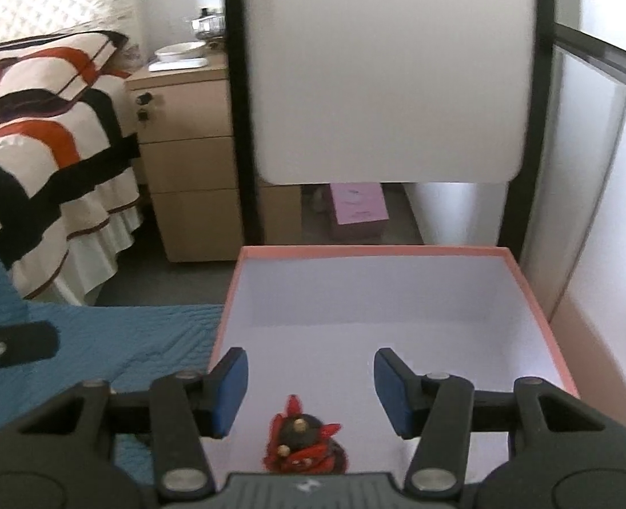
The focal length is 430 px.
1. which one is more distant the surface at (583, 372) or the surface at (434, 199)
The surface at (434, 199) is the more distant one.
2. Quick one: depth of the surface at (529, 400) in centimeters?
7.8 centimeters or so.
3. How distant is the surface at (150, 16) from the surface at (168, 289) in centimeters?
Best guess: 86.8 centimeters.
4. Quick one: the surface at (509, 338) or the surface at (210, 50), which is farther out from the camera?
The surface at (210, 50).
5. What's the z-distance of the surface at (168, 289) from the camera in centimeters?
It's 116.3 centimeters away.
